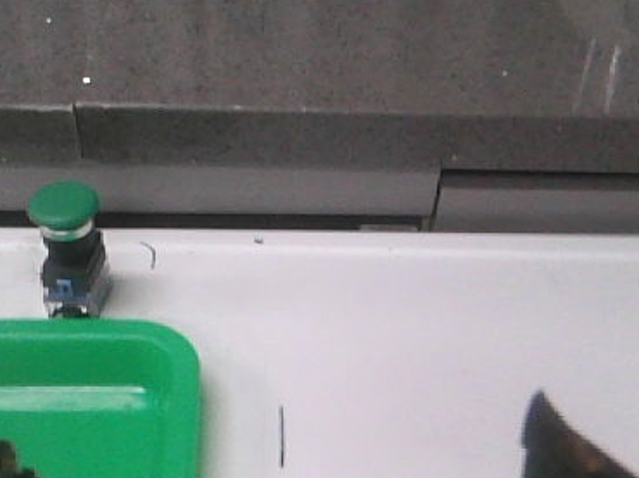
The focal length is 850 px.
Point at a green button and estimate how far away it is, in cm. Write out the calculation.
Position in the image: (63, 206)
Edge pixels: (28, 206), (97, 206)
Apparent span = 97 − 28 = 69 px
True span ≈ 3.7 cm
Distance = focal length × true span ÷ apparent span = 850 × 3.7 ÷ 69 = 45.6 cm
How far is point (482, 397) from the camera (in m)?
0.463
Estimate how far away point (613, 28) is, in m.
0.597
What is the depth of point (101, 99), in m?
0.514
